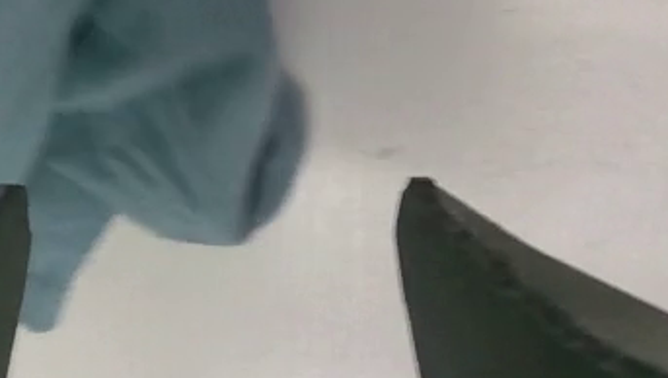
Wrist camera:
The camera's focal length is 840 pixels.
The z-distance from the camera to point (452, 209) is 12.9 cm.
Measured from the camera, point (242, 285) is 29.5 cm away.
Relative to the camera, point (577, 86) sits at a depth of 25.6 cm.
